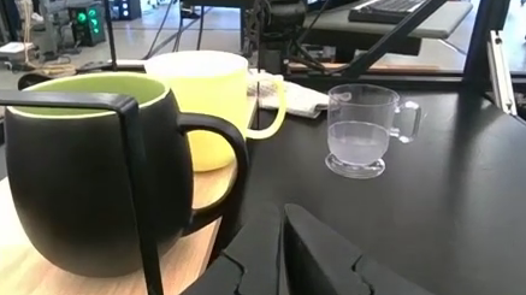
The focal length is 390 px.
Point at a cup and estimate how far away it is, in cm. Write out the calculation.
Position in the image: (352, 147)
Edge pixels: (371, 177), (376, 87)
Size in pixels = sqrt((376 - 371)**2 + (177 - 87)**2) = 90 px
Real size ~ 10.4 cm
Depth = focal length * real size / size in pixels = 390 * 10.4 / 90 = 45.1 cm
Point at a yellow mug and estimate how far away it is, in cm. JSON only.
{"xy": [204, 75], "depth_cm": 32.5}
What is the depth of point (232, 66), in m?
0.351
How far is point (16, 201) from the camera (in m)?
0.221
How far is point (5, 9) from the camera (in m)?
3.827
